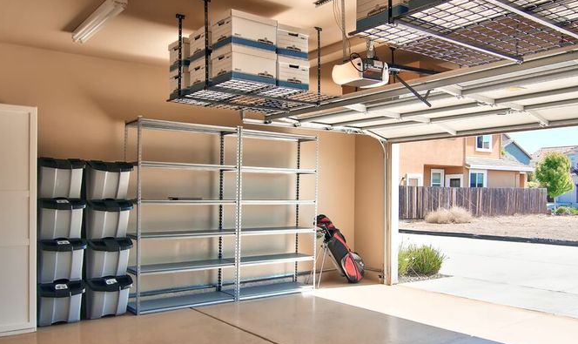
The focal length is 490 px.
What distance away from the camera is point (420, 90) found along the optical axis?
15.8 ft

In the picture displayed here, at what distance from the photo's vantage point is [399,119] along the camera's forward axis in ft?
20.4

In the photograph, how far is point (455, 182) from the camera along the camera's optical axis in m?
17.7

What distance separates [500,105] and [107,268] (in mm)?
4685

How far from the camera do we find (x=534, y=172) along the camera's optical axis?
21040mm

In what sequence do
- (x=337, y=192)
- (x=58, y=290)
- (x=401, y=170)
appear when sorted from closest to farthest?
(x=58, y=290)
(x=337, y=192)
(x=401, y=170)

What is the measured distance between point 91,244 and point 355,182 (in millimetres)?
4435

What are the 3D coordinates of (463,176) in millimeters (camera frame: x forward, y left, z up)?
(17707, -6422, -159)

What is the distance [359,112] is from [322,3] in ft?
6.45

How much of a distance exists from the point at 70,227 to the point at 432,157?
13305mm

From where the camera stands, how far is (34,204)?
204 inches

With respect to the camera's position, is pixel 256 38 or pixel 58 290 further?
pixel 58 290

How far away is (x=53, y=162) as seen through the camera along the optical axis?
544 cm

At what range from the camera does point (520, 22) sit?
272 centimetres

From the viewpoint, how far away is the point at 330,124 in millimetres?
7088

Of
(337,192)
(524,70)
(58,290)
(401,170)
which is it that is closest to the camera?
(524,70)

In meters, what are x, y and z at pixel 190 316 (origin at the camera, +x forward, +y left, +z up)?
(5.69, 1.13, -1.66)

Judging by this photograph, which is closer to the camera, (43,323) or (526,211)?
(43,323)

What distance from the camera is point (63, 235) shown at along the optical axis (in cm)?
549

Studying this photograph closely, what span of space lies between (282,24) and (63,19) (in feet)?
7.12

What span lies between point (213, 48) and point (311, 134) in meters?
3.86

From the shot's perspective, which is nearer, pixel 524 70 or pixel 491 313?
pixel 524 70

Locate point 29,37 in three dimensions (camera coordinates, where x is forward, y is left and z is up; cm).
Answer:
(549, 279, 145)
